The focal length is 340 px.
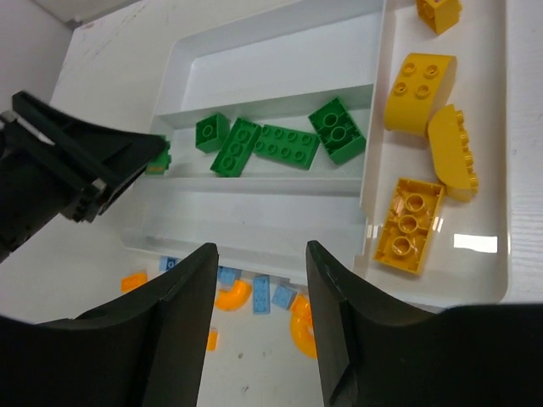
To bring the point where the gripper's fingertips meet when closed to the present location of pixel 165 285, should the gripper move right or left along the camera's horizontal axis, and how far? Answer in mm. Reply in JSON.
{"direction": "left", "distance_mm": 26}

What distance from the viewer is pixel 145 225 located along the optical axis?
0.402 metres

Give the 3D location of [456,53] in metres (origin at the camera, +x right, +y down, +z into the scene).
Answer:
(0.149, -0.123, 0.269)

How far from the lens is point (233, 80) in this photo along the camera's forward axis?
0.393 metres

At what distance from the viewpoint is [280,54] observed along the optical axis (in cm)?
36.5

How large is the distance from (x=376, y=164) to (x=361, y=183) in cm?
2.4

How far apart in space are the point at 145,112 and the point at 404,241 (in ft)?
1.284

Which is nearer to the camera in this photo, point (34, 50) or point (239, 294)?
point (239, 294)

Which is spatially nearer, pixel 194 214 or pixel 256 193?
pixel 256 193

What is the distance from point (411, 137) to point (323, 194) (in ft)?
0.277

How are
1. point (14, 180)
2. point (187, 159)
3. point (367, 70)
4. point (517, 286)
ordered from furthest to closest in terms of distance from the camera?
point (187, 159) > point (367, 70) > point (14, 180) > point (517, 286)

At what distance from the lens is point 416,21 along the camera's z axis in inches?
11.57

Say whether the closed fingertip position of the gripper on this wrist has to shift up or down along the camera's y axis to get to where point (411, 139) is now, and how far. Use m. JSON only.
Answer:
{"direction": "up", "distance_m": 0.073}

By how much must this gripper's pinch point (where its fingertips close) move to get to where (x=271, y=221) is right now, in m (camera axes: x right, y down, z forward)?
(0.003, -0.004, 0.164)

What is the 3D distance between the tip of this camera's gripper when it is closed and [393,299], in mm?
75

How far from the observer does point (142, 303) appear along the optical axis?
0.081m

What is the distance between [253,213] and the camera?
326mm

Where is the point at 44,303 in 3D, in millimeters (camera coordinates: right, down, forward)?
(-324, 139, 469)

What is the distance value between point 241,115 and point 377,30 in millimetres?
155

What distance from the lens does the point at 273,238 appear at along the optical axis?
307 mm

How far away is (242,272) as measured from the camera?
31.8 centimetres

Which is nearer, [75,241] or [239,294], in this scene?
[239,294]

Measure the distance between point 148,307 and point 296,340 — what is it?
0.715ft

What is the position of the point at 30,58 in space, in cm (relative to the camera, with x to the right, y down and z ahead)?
(-49.7, -30.3, 67.7)

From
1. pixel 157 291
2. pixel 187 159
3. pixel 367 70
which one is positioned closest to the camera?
pixel 157 291

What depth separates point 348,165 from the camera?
28.8cm
